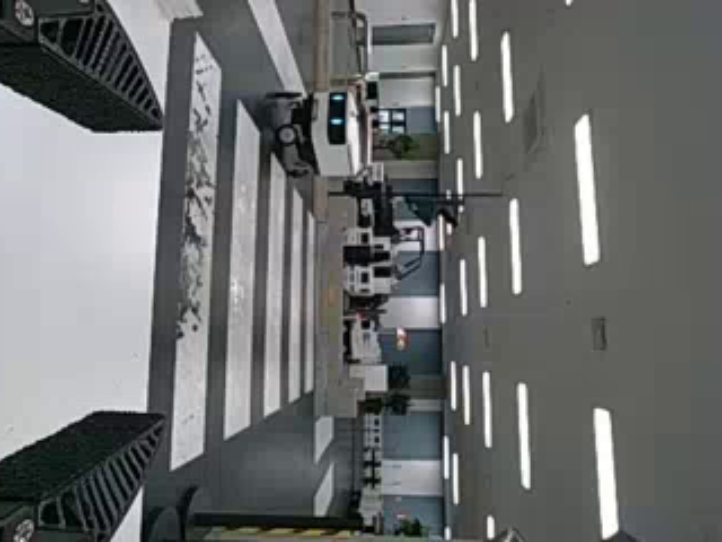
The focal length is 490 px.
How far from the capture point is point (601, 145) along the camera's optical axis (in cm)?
391.9

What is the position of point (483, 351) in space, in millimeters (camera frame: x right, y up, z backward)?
(2130, -1396, -8612)

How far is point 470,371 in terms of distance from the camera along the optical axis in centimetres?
1002.9

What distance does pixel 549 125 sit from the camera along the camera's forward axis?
516.4 centimetres

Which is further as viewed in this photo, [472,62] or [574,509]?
[472,62]

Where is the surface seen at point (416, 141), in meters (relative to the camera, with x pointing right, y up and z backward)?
(1.467, 3.489, -13.198)

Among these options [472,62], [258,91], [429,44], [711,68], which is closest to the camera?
[711,68]

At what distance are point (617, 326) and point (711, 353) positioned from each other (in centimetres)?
107.1

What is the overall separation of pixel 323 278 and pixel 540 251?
3057 millimetres

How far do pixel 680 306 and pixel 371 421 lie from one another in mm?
12081

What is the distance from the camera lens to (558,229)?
16.119 ft

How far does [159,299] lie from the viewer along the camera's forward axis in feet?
7.08

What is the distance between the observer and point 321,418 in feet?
22.77

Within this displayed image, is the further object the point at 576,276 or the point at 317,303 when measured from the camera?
the point at 317,303

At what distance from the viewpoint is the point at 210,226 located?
280.0 centimetres

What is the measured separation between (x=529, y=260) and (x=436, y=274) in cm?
786.4

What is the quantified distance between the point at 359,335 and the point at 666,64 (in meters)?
7.11

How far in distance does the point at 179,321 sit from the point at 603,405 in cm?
328.0

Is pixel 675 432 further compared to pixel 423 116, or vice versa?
pixel 423 116

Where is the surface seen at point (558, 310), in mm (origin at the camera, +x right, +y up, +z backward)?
(1952, -392, -4917)

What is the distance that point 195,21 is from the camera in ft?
8.44

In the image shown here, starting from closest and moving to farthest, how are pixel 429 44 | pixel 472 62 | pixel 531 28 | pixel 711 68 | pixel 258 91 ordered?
pixel 711 68, pixel 258 91, pixel 531 28, pixel 472 62, pixel 429 44

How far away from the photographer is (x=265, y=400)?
12.957ft
